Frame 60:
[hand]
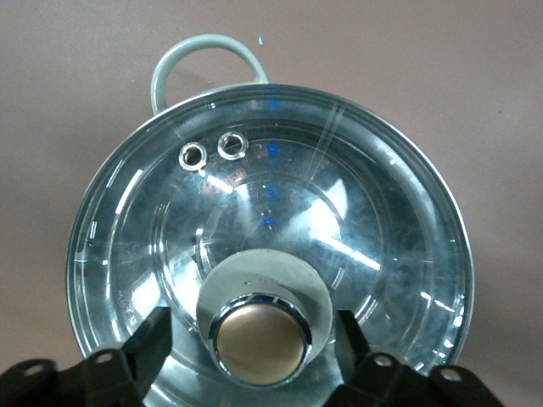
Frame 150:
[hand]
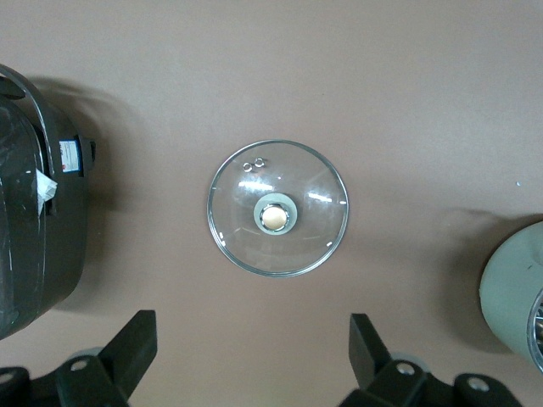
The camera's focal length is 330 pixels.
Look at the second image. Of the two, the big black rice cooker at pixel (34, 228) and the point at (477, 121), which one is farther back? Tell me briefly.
The point at (477, 121) is the farther one.

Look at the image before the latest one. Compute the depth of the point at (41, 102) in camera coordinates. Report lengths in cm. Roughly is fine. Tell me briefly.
Looks like 31cm.

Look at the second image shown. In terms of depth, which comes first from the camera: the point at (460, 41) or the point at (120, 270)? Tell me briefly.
Pretty sure it's the point at (460, 41).

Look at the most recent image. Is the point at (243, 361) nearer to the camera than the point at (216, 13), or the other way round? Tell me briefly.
Should be the point at (216, 13).

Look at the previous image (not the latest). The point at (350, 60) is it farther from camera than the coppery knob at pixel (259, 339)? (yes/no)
yes

